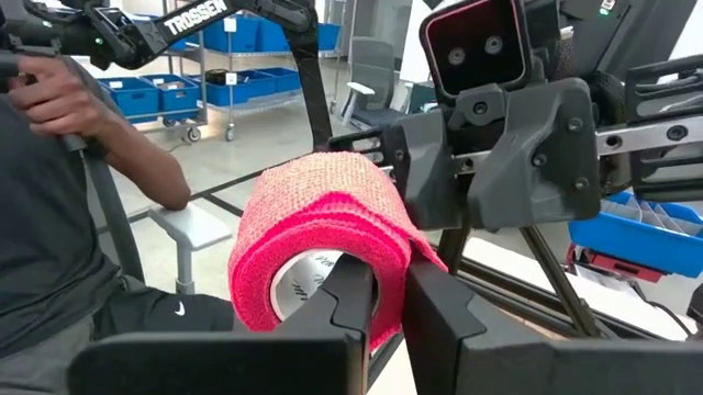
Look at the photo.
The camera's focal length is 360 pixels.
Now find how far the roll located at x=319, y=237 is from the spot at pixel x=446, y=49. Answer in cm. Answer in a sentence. The distance of the spot at pixel x=446, y=49 from the roll located at x=319, y=237 is about 13.3 cm.
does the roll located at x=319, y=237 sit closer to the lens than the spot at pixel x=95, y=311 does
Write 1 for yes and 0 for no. 1
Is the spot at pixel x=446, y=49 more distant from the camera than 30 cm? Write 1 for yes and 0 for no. 0
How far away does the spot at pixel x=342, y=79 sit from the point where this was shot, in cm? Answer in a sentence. The spot at pixel x=342, y=79 lies at roughly 430.3 cm from the camera.
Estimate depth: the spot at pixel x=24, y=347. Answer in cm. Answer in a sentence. The range from the camera to the spot at pixel x=24, y=347 is 47.3 cm.
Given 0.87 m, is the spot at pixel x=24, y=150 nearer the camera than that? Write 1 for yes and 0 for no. 1
